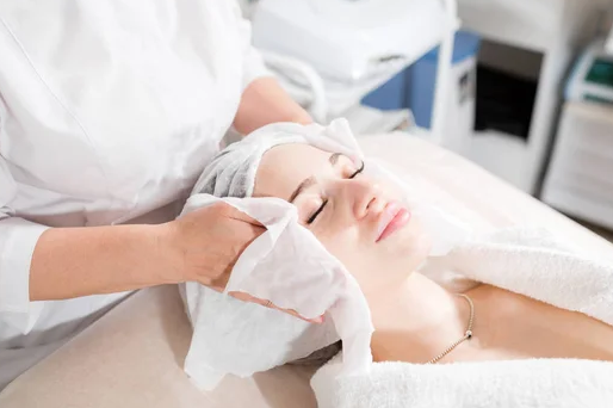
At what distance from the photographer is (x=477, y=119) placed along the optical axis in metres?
2.25

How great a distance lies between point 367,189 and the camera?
881 millimetres

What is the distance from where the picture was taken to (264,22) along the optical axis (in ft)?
5.16

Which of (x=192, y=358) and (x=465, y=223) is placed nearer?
(x=192, y=358)

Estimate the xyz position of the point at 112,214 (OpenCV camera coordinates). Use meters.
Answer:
(-0.29, 0.02, 0.93)

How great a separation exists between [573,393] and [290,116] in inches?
25.5

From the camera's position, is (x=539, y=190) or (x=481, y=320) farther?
(x=539, y=190)

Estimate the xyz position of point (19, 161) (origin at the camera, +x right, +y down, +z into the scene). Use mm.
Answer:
(-373, -55, 812)

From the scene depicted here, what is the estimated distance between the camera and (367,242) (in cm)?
88

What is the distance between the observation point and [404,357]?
3.06 feet

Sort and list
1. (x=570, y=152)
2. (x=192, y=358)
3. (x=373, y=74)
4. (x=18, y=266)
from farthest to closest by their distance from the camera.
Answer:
1. (x=570, y=152)
2. (x=373, y=74)
3. (x=192, y=358)
4. (x=18, y=266)

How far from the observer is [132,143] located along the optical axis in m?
0.85

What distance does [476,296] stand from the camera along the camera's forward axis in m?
1.05

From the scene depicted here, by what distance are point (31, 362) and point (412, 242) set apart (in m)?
0.64

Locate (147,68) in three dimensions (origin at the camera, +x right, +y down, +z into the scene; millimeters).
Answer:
(-225, -191, 876)

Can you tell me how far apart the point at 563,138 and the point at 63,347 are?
1.65 meters

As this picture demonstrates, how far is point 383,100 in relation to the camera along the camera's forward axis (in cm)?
205

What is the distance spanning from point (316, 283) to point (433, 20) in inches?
40.9

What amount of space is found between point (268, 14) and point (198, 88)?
705 mm

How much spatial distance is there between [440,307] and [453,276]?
0.14 meters

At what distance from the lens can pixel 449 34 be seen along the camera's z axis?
5.55 ft

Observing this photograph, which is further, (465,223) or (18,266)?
(465,223)

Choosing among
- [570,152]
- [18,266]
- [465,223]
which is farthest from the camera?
[570,152]
